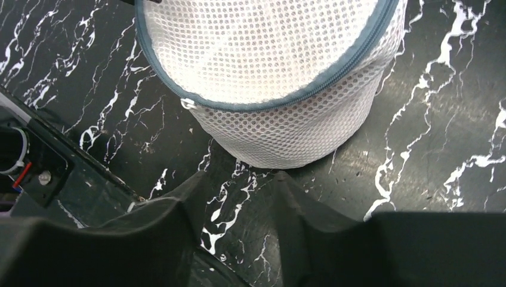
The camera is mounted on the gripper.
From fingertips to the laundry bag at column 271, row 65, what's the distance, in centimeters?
6.8 cm

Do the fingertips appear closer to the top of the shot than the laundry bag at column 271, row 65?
No

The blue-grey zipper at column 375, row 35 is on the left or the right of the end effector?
Right

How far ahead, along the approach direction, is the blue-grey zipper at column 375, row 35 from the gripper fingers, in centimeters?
4.1 cm

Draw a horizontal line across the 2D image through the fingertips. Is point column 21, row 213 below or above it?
Below

